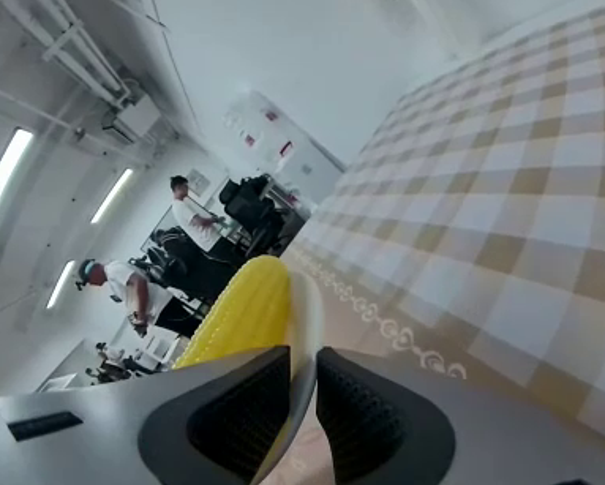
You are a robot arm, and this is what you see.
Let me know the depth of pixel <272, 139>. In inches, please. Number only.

57.2

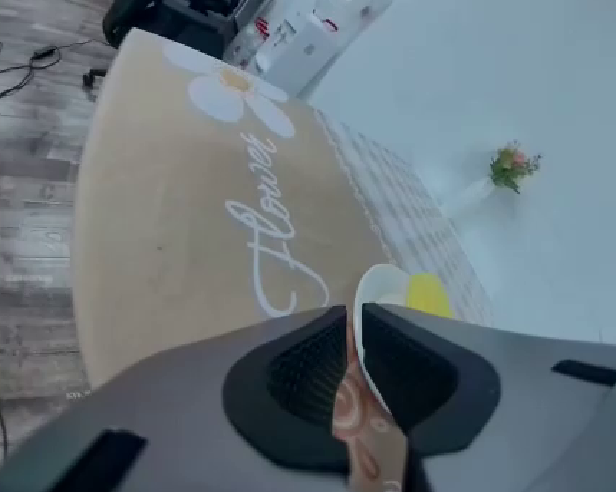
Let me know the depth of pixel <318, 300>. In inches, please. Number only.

6.4

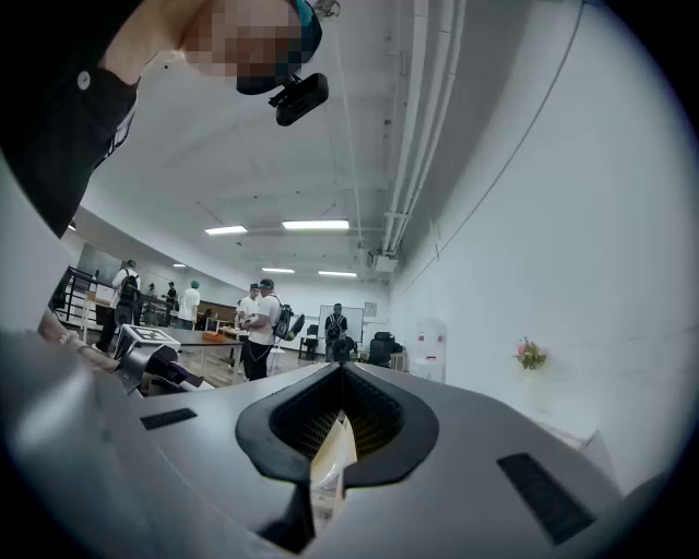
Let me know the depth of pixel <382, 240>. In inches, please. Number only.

140.6

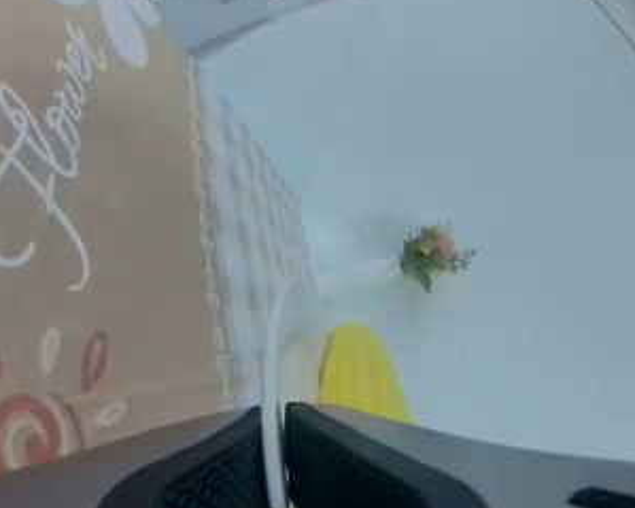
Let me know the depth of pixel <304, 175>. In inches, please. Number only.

38.3

